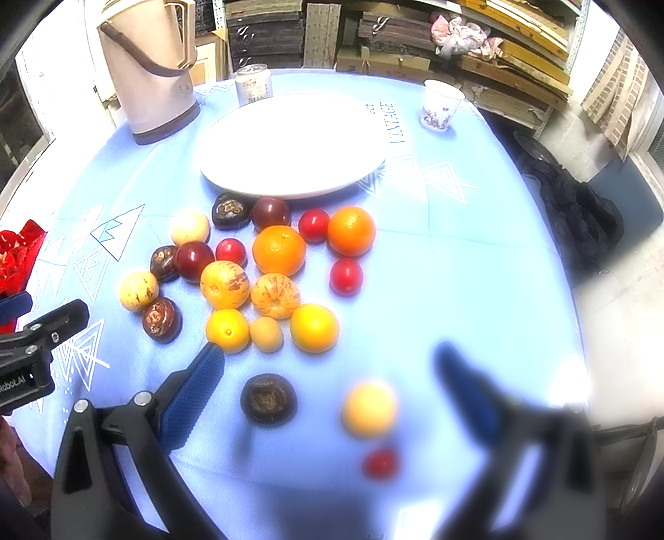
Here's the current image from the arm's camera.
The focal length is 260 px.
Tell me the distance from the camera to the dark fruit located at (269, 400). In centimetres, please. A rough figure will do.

17 cm

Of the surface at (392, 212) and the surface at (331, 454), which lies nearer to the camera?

the surface at (331, 454)

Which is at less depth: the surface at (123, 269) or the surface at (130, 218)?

the surface at (123, 269)

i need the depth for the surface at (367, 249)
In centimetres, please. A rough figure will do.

24 cm

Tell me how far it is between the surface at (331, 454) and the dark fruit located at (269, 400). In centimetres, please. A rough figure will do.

7 cm

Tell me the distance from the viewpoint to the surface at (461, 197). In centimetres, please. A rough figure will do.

30 cm

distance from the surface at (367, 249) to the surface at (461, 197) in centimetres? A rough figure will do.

17 cm

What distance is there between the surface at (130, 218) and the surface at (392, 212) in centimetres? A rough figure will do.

35 cm

